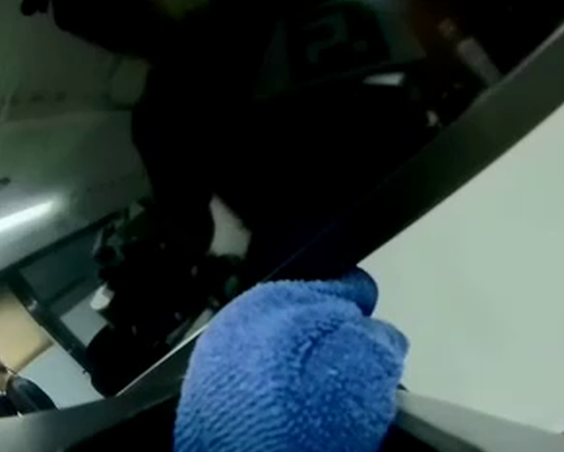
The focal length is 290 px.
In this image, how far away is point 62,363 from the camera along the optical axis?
2.355 metres

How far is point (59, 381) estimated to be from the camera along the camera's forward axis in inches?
87.04

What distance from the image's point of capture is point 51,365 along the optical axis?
2.261 meters

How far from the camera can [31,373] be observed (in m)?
2.075
